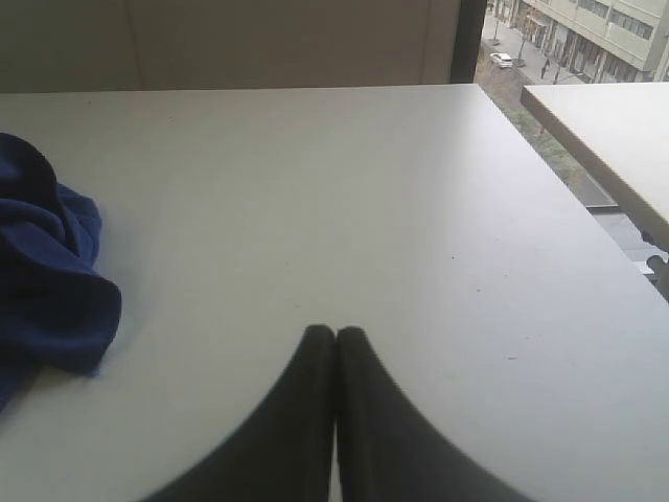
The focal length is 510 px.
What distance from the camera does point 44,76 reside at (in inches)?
32.99

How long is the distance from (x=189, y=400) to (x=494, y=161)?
1.298 feet

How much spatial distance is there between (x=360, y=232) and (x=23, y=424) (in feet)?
0.871

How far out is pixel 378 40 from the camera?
90.0cm

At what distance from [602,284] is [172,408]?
0.312 metres

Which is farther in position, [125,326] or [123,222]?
[123,222]

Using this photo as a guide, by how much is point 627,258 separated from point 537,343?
0.448ft

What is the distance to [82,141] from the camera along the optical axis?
0.564 m

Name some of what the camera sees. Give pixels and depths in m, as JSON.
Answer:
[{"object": "blue towel", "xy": [47, 276], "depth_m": 0.320}]

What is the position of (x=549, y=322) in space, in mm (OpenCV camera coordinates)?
(147, 63, 353)

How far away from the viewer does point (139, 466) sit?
0.263 m

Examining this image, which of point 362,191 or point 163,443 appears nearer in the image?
point 163,443

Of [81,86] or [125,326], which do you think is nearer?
[125,326]

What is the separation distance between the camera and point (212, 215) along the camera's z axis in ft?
1.479

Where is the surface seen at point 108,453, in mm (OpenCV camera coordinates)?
(-116, 115, 268)

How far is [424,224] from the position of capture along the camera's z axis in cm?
44.8

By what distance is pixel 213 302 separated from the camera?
362 mm

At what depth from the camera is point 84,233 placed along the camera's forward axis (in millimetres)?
393
